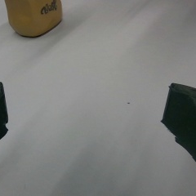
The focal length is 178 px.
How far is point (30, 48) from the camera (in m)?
0.245
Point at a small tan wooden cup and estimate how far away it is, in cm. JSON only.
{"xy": [33, 16], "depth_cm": 23.9}
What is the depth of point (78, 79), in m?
0.193
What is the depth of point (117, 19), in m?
0.270
